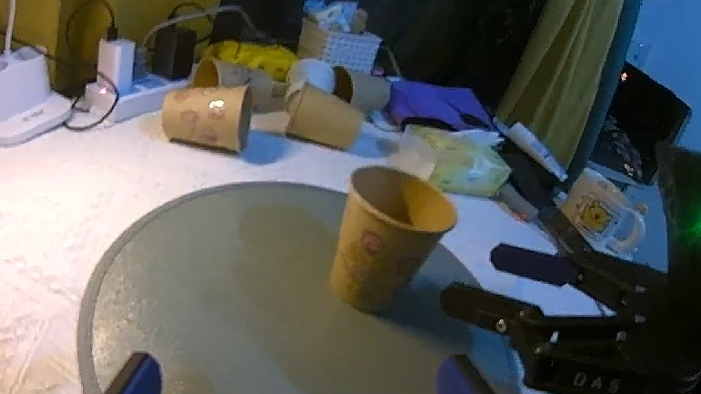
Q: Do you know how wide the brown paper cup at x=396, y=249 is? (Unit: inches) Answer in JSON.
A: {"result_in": 2.3}
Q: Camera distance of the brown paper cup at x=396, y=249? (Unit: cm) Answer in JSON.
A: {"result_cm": 23.4}
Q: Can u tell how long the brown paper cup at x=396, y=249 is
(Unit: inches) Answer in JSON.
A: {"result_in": 3.9}
